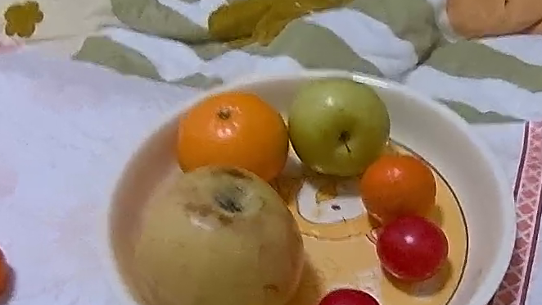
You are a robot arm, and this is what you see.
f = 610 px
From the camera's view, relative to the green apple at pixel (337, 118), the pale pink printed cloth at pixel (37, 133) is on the left.
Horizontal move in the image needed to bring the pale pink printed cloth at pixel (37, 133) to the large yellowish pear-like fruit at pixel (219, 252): right.
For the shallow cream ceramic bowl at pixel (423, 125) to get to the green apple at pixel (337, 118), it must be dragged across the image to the left.
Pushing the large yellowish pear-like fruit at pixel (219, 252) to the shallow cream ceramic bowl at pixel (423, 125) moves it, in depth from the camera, farther
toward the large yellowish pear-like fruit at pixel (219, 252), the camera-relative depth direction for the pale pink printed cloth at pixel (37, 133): closer
